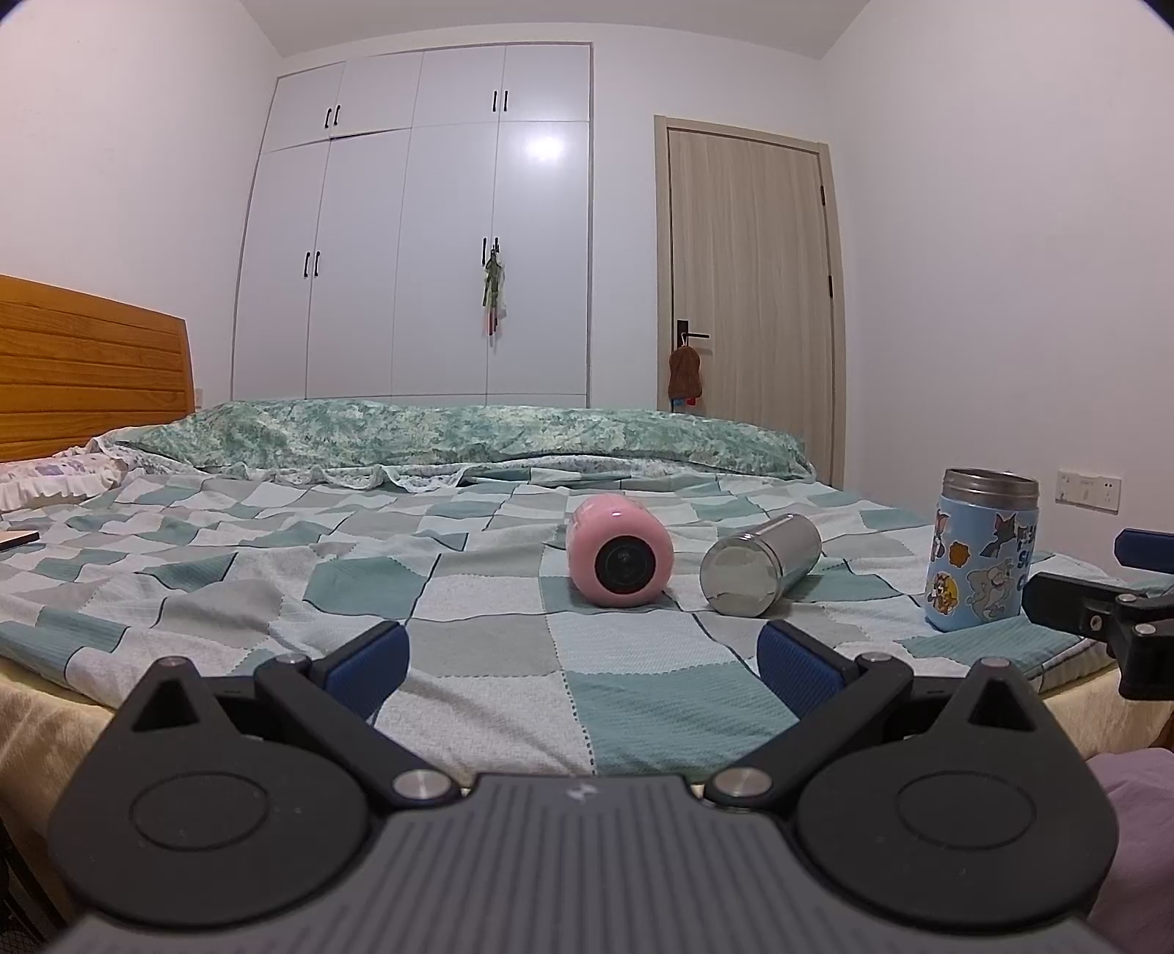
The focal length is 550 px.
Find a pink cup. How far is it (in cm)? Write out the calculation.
Location: (619, 551)
Edge pixels: (567, 550), (673, 550)
Apparent span = 673 − 567 = 106 px
Physical span ≈ 8.1 cm
Distance = focal length × physical span ÷ apparent span = 550 × 8.1 ÷ 106 = 42.0 cm
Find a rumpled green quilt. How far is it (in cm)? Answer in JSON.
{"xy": [456, 437], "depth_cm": 118.8}
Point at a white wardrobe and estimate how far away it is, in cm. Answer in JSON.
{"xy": [417, 235], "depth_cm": 221.1}
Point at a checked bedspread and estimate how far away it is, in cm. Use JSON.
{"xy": [470, 609], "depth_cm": 39.5}
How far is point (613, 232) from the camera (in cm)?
226.3
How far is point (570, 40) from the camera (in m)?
2.12
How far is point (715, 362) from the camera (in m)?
2.35
